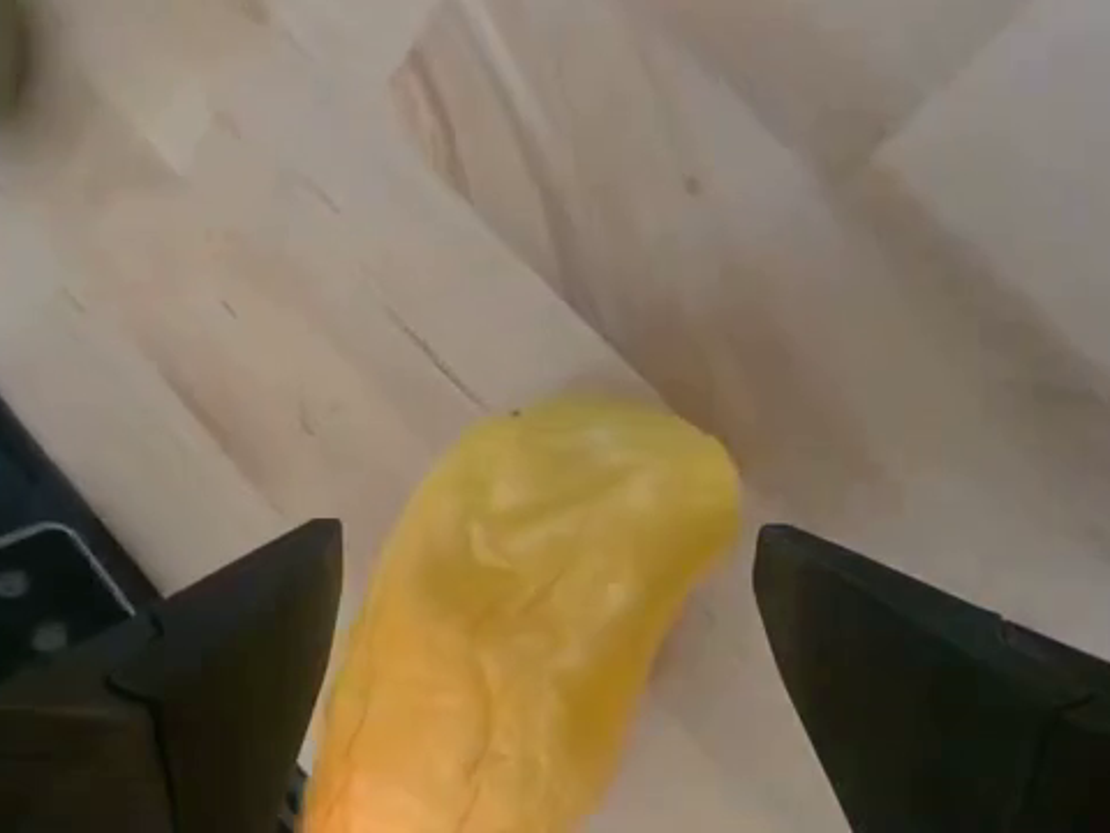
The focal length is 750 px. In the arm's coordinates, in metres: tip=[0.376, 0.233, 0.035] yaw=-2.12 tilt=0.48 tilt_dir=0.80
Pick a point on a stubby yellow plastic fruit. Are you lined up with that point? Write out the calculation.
Stubby yellow plastic fruit: pixel (567, 528)
Where the gripper would land: (575, 536)
Gap right in the image ≈ -0.002 m
Gap up in the image ≈ 0.001 m
Image right, in the arm's axes = (cos(yaw), sin(yaw)) = (cos(-2.12), sin(-2.12)) = (-0.522, -0.853)
Image up, in the arm's axes = (-sin(yaw), cos(yaw)) = (0.853, -0.522)
Move = gap right × image right + gap up × image up = -0.002 × (-0.522, -0.853) + 0.001 × (0.853, -0.522) = (0.002, 0.001) m
Target = tip + move = (0.376, 0.233) + (0.002, 0.001) = (0.378, 0.234) m
Length of the move = √(0.002² + 0.001²) = 0.002 m
Lined up (within 0.02 m)? 0.002 < 0.02, so yes
